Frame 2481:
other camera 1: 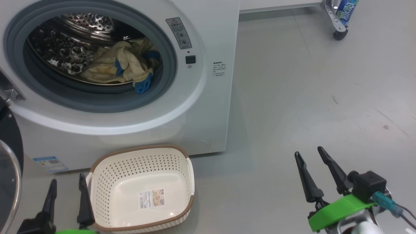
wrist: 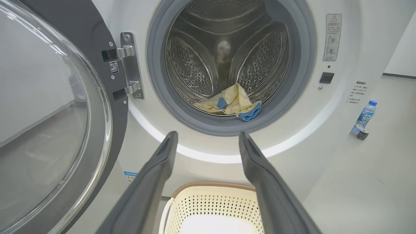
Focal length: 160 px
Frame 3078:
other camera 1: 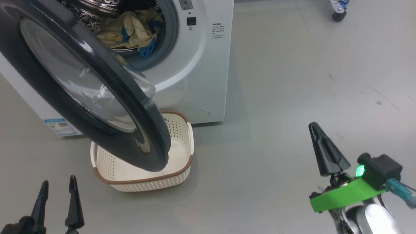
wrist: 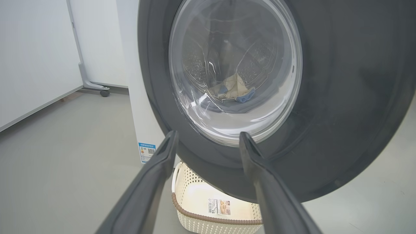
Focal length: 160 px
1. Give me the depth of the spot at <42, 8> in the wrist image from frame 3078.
76.1 centimetres
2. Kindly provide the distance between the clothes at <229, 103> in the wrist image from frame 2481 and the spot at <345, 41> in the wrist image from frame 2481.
29.2 centimetres
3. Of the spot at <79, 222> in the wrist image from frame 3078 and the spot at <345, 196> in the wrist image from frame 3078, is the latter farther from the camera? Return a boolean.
True
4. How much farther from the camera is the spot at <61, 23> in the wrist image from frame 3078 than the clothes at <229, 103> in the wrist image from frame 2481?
40.0 centimetres
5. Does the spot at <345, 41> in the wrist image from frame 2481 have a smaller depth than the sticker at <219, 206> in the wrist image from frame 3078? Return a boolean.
True
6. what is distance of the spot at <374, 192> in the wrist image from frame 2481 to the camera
60.0 centimetres
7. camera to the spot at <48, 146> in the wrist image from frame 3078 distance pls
70.3 centimetres
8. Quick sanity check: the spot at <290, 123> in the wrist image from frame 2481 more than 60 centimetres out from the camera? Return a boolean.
False
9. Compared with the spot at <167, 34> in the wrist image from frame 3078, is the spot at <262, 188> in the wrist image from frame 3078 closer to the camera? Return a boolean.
True
